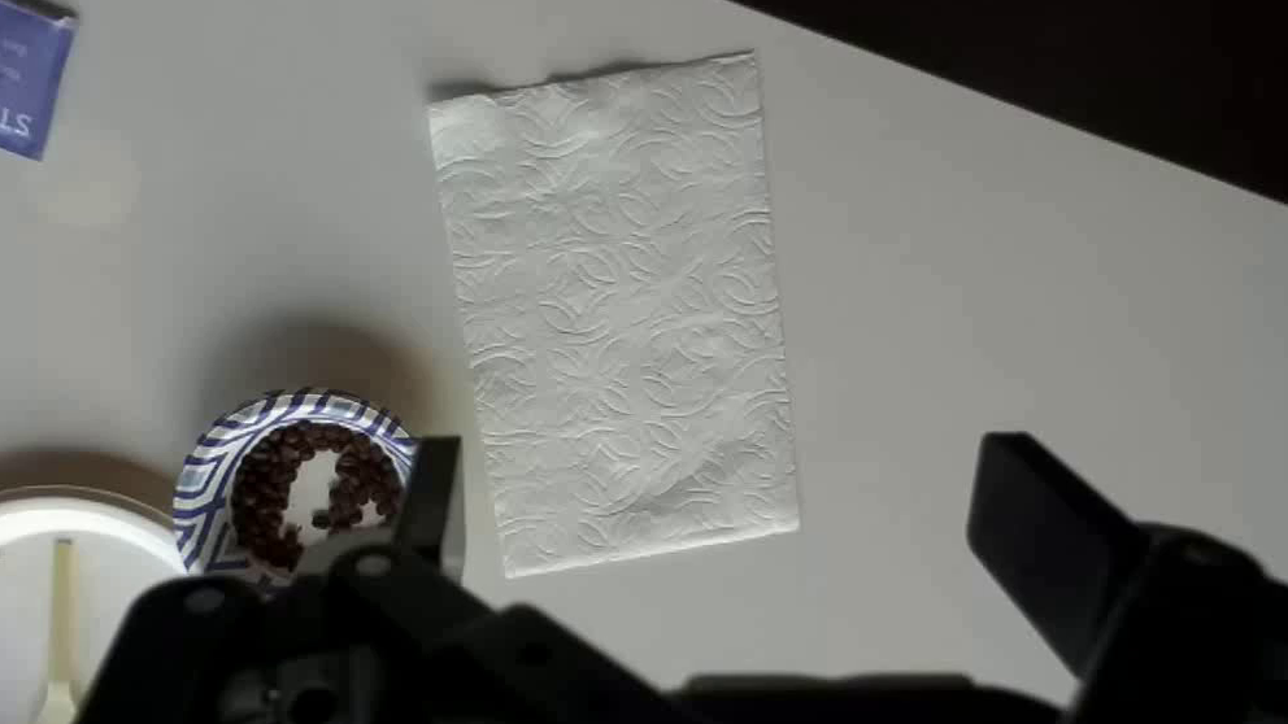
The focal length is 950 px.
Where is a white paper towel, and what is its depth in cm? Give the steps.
Position in the image: (621, 319)
Opposite edges: (589, 76), (667, 553)
Span in the image = sqrt((667 - 589)**2 + (553 - 76)**2) = 483 px
Actual span ~ 28.3 cm
Distance from the camera = focal length * actual span / span in the image = 950 * 28.3 / 483 = 55.7 cm
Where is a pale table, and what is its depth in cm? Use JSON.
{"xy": [225, 47], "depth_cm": 50.4}
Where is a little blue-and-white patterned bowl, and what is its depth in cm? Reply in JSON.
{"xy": [210, 489], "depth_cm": 52.7}
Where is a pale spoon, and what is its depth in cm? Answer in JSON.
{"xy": [62, 618], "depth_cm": 56.3}
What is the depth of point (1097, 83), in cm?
131.3
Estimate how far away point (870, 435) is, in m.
0.572
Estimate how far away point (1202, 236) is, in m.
0.557
